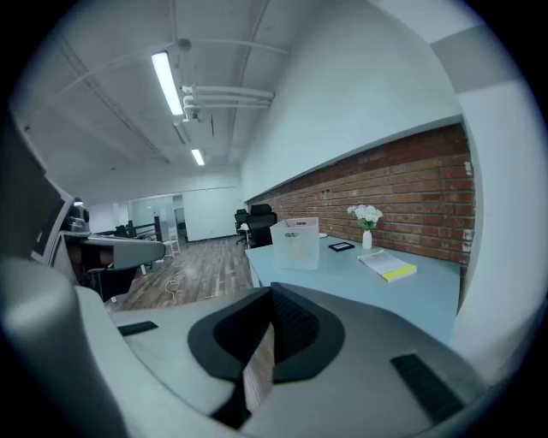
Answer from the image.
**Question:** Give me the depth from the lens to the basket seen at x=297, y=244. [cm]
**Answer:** 62.0 cm

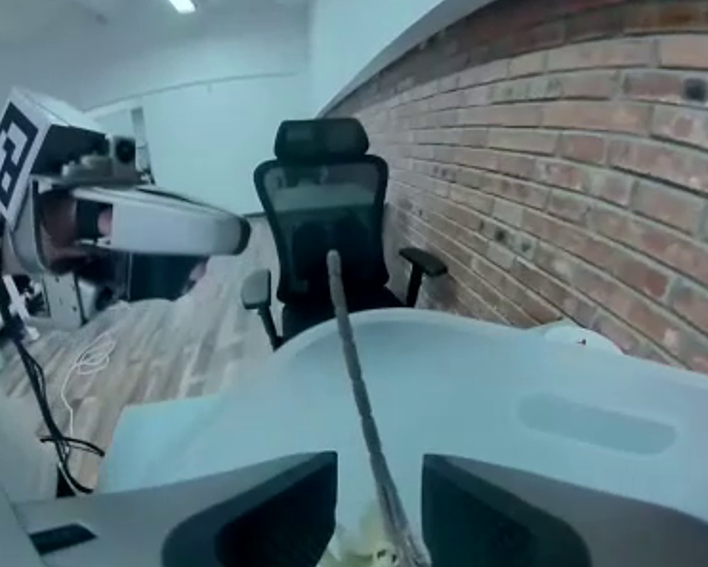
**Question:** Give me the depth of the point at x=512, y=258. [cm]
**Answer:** 63.9 cm

